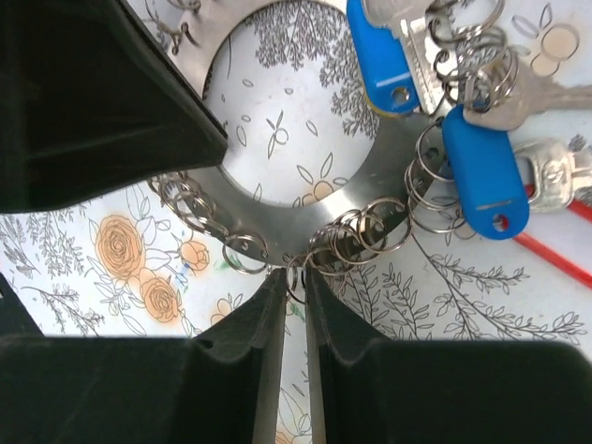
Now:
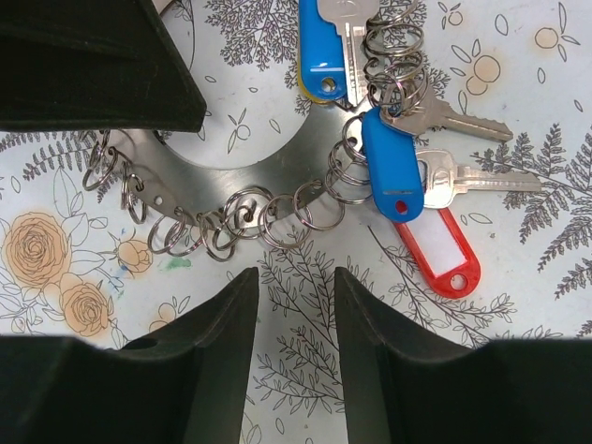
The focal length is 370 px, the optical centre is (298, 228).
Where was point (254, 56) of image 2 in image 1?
[288, 55]
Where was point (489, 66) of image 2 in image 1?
[563, 39]
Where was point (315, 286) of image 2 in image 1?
[357, 291]
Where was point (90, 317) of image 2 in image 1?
[164, 306]
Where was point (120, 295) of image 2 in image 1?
[185, 289]
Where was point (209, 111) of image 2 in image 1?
[248, 116]
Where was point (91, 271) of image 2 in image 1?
[161, 267]
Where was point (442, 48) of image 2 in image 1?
[500, 22]
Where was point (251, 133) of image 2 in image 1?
[289, 137]
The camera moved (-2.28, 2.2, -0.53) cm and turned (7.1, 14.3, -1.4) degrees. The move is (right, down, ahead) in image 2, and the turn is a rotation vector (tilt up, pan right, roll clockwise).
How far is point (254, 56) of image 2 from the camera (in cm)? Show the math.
Match in image 1: (288, 55)
Lens distortion: small
With the camera's turn undone = (288, 55) rotated by (-7.1, -14.3, 1.4) degrees = (199, 102)
Parallax in x = 199 - 254 = -55 px
Pixels from centre = 199 - 298 = -99 px
Depth = (focal length × move right - pixels from centre × move ahead) / parallax = (370 × (-2.28) - (-99) × (-0.53)) / (-55) = (-843.6 - 52.47) / (-55) = -896.07 / (-55) = 16.3 cm
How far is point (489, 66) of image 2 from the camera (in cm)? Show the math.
Match in image 1: (563, 39)
Lens distortion: small
With the camera's turn undone = (563, 39) rotated by (-7.1, -14.3, 1.4) degrees = (437, 117)
Parallax in x = 437 - 489 = -52 px
Pixels from centre = 437 - 298 = 139 px
Depth = (focal length × move right - pixels from centre × move ahead) / parallax = (370 × (-2.28) - 139 × (-0.53)) / (-52) = (-843.6 - (-73.67)) / (-52) = -769.93 / (-52) = 14.8 cm
